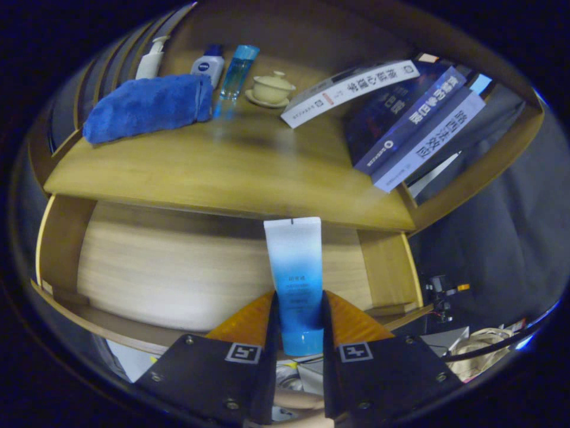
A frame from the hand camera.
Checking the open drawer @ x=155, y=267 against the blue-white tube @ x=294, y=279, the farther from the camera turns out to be the open drawer.
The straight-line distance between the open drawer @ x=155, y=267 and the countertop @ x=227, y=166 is 0.18 m.
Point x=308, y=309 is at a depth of 0.12 m.
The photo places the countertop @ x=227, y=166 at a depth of 0.21 m.
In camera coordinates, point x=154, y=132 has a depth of 0.20 m.
